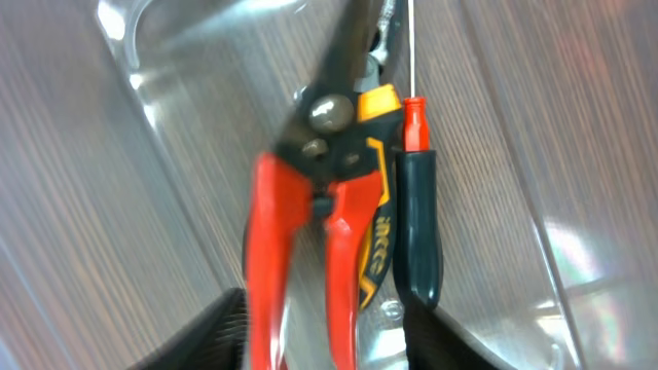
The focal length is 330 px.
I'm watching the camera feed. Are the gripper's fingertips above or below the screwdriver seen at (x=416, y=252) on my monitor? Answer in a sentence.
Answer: The gripper's fingertips appear below the screwdriver seen at (x=416, y=252) in the picture.
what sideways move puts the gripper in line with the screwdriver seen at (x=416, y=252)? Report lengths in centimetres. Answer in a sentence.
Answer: Compared with the fingertips, the screwdriver seen at (x=416, y=252) sits off to the side by 3.8 centimetres to the right.
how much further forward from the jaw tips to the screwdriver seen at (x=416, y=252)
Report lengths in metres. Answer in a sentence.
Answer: Projected onto the approach axis, the distance from the fingertips to the screwdriver seen at (x=416, y=252) comes to 0.045 metres.
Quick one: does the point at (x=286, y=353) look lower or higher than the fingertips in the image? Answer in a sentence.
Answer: In the image, the point at (x=286, y=353) appears lower than the fingertips.
